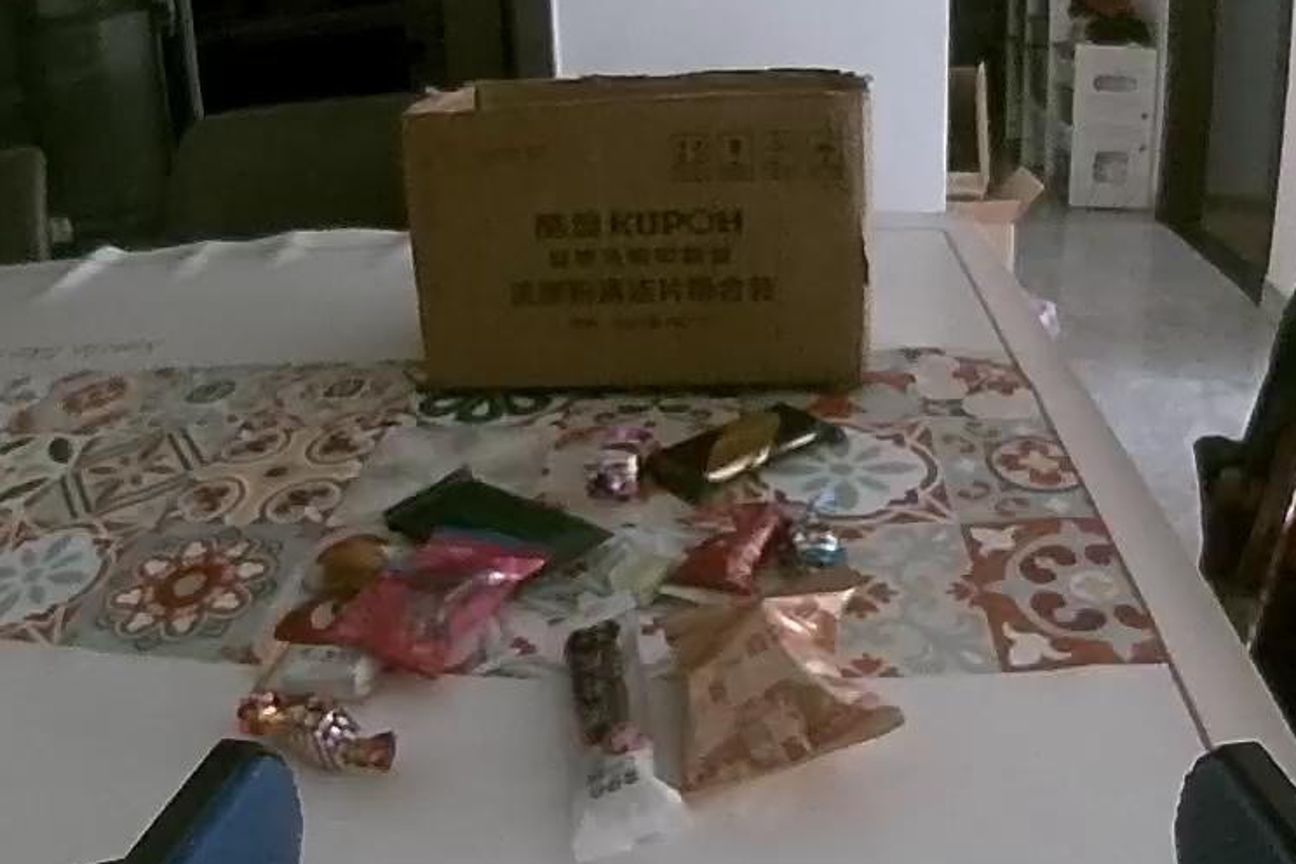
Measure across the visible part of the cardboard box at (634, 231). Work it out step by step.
Real span ~ 22.5 cm
Endpoints: (411, 235), (863, 227)
Span in pixels = sqrt((863 - 411)**2 + (235 - 227)**2) = 452 px
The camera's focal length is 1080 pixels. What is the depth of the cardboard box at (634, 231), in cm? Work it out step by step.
Distance from the camera = focal length * real span / span in pixels = 1080 * 22.5 / 452 = 53.8 cm
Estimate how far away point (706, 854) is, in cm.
28.3
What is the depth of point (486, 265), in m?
0.525
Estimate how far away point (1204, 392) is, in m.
2.256
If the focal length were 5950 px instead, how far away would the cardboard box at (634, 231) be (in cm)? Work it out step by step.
Distance from the camera = focal length * real span / span in pixels = 5950 * 22.5 / 452 = 296.2 cm
